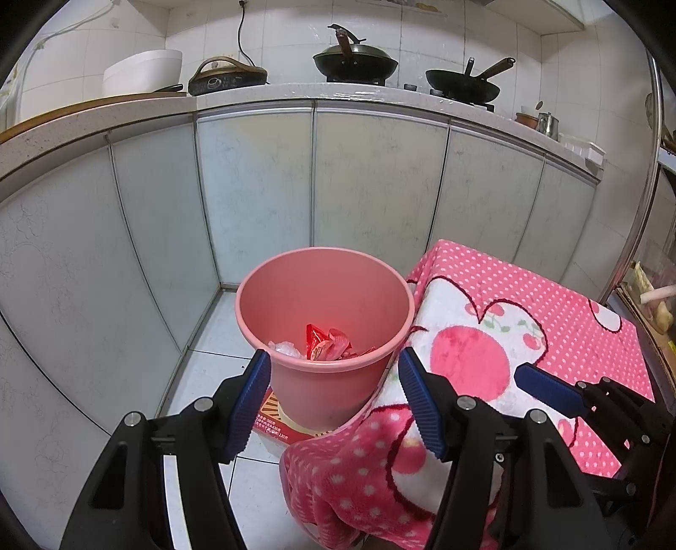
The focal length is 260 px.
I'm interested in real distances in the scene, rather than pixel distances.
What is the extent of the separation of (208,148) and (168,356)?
0.645m

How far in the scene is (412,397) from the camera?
9.5cm

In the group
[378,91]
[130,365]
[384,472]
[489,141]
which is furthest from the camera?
[489,141]

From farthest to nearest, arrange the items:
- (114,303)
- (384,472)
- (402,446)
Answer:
(114,303) > (402,446) > (384,472)

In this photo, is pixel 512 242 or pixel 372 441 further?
pixel 512 242

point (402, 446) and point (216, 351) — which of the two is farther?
point (216, 351)

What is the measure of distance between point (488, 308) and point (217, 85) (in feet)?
2.937

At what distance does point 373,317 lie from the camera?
41.8 cm

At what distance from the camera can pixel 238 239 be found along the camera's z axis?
868mm

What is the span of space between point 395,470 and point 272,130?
799 millimetres

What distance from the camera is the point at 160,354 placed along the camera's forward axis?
0.591 metres

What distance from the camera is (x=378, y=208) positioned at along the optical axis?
0.786m

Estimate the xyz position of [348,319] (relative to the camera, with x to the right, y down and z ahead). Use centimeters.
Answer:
(2.0, 5.5, 46.1)

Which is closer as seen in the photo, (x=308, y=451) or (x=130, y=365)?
(x=308, y=451)

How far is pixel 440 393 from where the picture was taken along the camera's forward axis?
8.1 centimetres

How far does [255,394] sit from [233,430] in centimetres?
2.3

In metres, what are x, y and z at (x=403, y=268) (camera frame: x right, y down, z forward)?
(0.239, -0.070, 0.918)

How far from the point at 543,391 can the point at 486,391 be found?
0.123m

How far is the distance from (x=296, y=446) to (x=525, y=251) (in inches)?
41.01

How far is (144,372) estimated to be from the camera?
0.512 meters

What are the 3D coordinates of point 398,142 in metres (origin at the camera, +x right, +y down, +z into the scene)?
(0.178, -0.419, 0.653)

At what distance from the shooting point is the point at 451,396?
79mm

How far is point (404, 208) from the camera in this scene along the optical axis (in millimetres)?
781
